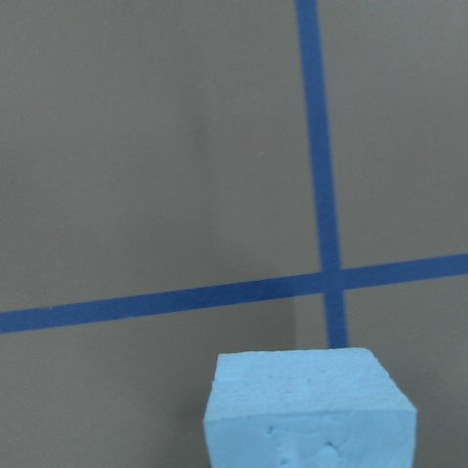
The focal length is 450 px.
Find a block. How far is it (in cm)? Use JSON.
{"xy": [316, 409], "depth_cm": 11.5}
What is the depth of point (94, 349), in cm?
21.1
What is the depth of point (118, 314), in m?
0.211
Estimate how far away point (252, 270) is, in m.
0.214
